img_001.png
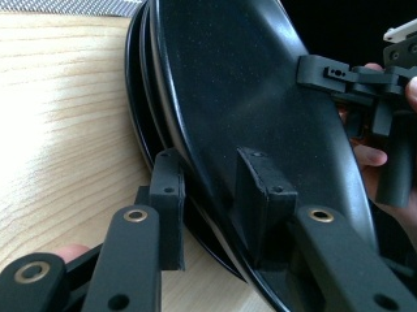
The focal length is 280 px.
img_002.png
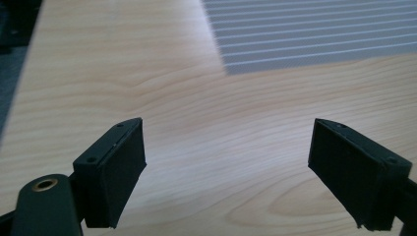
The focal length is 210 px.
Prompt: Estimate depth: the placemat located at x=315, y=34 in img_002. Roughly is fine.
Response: 235 mm from the camera.

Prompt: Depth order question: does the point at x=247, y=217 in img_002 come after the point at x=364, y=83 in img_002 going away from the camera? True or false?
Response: false

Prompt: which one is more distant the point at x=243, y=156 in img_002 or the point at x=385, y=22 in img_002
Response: It's the point at x=385, y=22 in img_002.

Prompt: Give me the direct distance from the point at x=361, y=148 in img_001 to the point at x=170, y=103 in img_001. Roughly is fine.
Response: It's about 223 mm.

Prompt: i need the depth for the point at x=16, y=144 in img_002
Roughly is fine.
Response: Looks like 153 mm.

